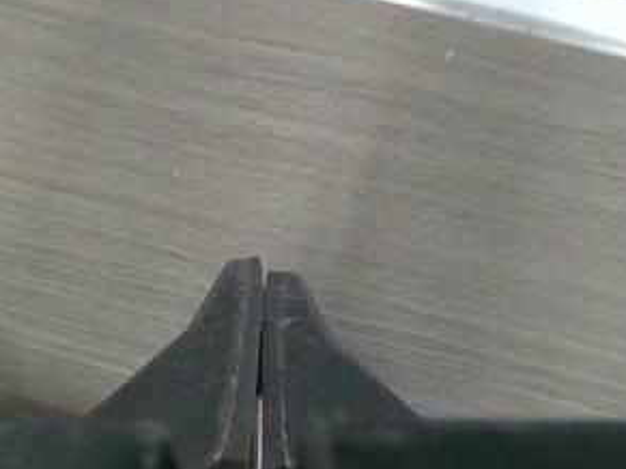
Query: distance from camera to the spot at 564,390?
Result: ~39.2 centimeters
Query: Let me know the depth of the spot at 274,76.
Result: ~41.6 centimeters
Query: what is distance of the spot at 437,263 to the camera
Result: ~40.1 centimeters
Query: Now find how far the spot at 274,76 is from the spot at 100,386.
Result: ~17.2 centimeters
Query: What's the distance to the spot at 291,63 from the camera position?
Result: ~41.6 centimeters
